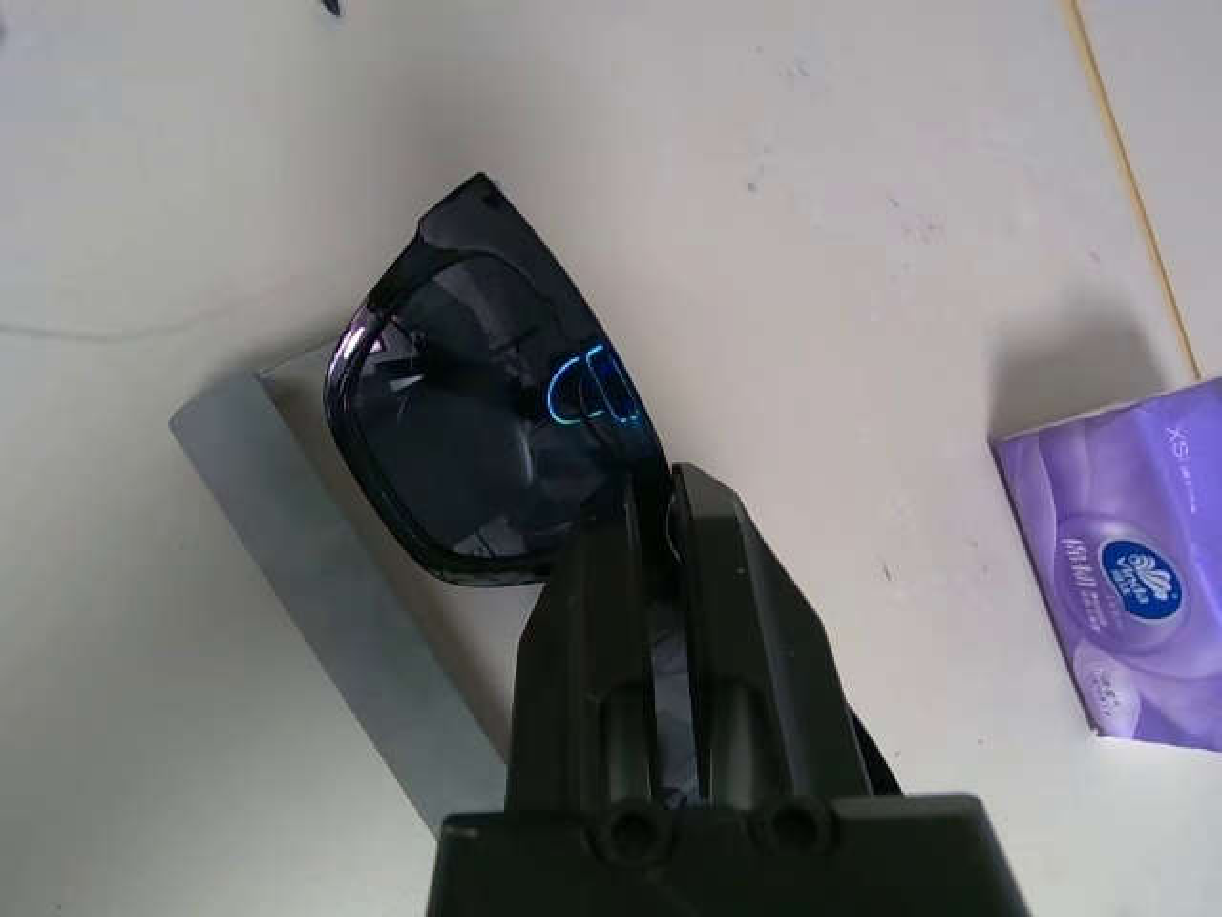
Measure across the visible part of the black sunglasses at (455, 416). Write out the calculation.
True size ≈ 5.2 cm
Edge pixels: (362, 487), (592, 314)
Apparent size = √((592 - 362)² + (487 - 314)²) = 288 px
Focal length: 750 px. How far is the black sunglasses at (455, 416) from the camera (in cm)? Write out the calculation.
Distance = focal length · true size / apparent size = 750 · 5.2 / 288 = 13.5 cm
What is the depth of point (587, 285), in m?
0.245
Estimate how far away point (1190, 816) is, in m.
0.288
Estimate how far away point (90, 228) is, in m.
0.196
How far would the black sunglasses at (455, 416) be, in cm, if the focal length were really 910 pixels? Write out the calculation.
Distance = focal length · true size / apparent size = 910 · 5.2 / 288 = 16.4 cm
